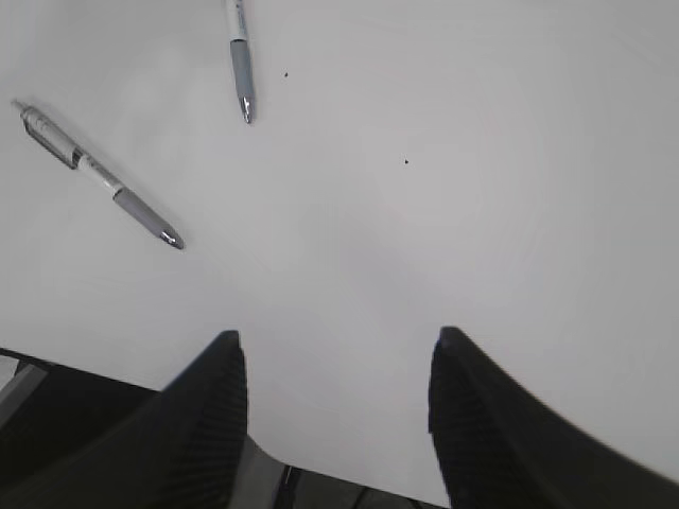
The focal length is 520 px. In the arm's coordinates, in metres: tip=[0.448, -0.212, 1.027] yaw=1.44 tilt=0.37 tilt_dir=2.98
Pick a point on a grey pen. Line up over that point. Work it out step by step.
Grey pen: pixel (40, 127)
Going straight down, the gripper lands at: (327, 252)
Offset right in the image ≈ -0.192 m
Offset up in the image ≈ 0.087 m
Image right, in the arm's axes = (cos(yaw), sin(yaw)) = (cos(1.44), sin(1.44)) = (0.130, 0.991)
Image up, in the arm's axes = (-sin(yaw), cos(yaw)) = (-0.991, 0.130)
Move = offset right × image right + offset up × image up = -0.192 × (0.130, 0.991) + 0.087 × (-0.991, 0.130) = (-0.111, -0.179) m
Goal = tip + move = (0.448, -0.212) + (-0.111, -0.179) = (0.337, -0.391) m
Distance to move = √((-0.111)² + (-0.179)²) = 0.211 m
Already lined up (within 0.02 m)? 0.211 ≥ 0.02, so no
